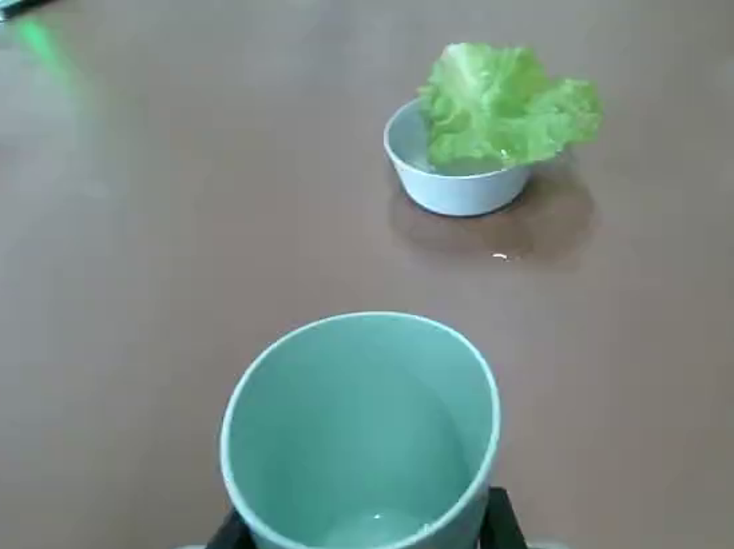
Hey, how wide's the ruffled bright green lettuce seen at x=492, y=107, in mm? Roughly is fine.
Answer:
Best guess: 135 mm.
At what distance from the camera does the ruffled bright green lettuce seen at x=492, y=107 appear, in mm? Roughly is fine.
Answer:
That's 381 mm.
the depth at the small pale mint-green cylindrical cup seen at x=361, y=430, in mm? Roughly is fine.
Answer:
Estimated at 166 mm.
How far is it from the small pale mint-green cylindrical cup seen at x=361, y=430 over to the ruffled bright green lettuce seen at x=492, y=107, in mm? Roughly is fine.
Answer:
That's roughly 300 mm.
